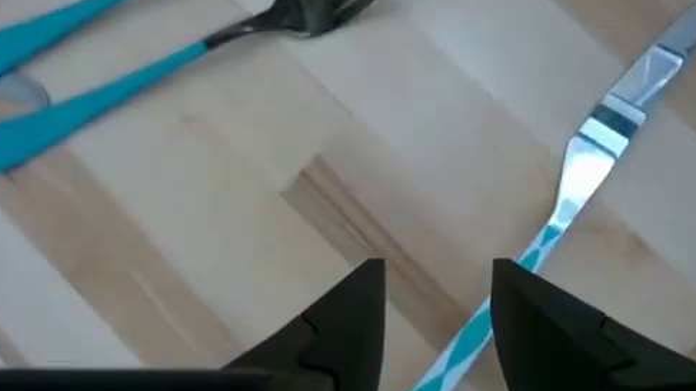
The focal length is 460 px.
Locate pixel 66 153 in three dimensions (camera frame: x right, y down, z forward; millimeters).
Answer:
(-117, -18, 205)

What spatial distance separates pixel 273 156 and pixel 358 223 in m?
0.043

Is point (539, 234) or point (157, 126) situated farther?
point (157, 126)

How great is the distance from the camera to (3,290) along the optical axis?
0.210 meters

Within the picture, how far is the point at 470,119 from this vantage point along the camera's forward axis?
177 millimetres

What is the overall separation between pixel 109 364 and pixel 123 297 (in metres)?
0.029

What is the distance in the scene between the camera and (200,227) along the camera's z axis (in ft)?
0.640

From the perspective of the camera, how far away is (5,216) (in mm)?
210

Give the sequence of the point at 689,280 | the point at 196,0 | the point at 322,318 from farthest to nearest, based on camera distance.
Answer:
the point at 196,0, the point at 689,280, the point at 322,318

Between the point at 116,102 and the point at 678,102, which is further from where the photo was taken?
the point at 116,102

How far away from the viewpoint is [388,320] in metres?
0.181

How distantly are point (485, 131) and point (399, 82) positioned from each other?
3.9 centimetres

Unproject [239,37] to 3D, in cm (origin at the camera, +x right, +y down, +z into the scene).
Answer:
(-4.3, -6.4, 19.3)

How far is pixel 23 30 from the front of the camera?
208 millimetres

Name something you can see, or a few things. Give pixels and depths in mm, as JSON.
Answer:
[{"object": "striped handle", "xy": [605, 133], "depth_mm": 167}]

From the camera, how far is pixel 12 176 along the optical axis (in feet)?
0.687

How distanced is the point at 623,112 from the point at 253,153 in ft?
0.478

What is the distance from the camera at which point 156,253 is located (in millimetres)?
198
